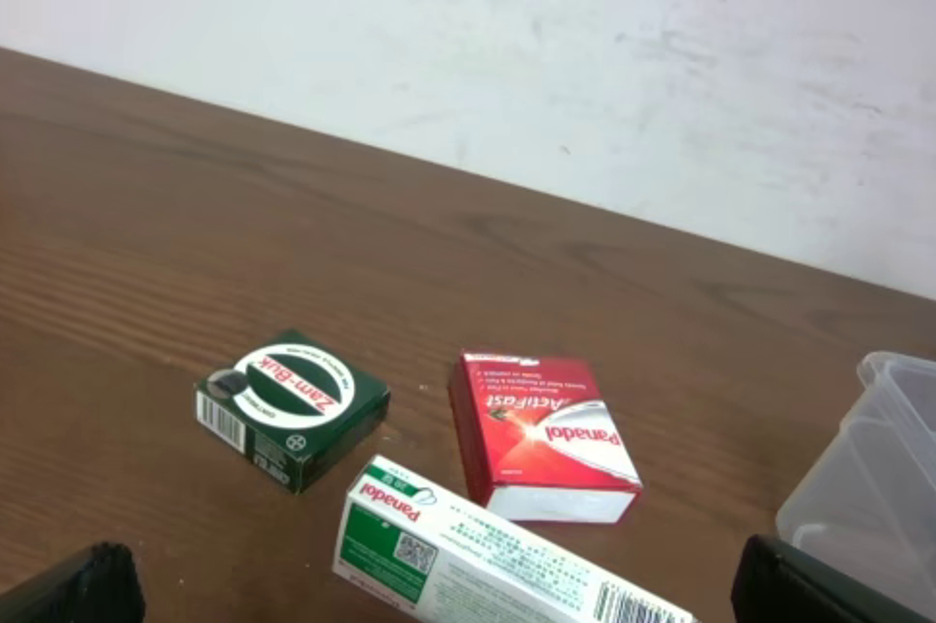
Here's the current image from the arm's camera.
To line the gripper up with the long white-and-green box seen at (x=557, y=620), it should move 4.4 centimeters to the right and 9.3 centimeters down.
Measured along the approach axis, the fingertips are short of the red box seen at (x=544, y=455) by 16.1 centimeters.
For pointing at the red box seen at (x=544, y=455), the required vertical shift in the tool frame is down.
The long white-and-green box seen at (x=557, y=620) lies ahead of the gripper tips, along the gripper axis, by 7.1 centimeters.
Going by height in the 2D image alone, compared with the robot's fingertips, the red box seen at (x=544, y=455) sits higher.
